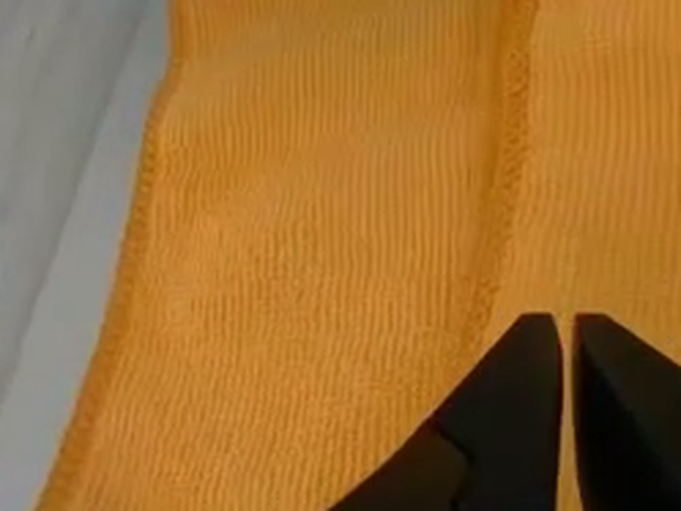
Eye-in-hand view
What's the straight distance from the surface at [452, 12] over to the surface at [600, 36]?

about 41 mm

What's the straight distance from the surface at [149, 178] over to the surface at [600, 206]?

about 112 mm

What's the straight distance from the surface at [345, 312] over to the surface at [236, 228]?

about 35 mm

What's the range from the camera to the surface at [236, 228]?

about 197 mm

Give me the range from the camera to the surface at [345, 312].

about 177 mm

what is distance of the surface at [600, 36] to the camera

about 166 mm

what is distance of the surface at [600, 206] to the camera

about 152 mm

Depth to the surface at [452, 12], please.

about 195 mm

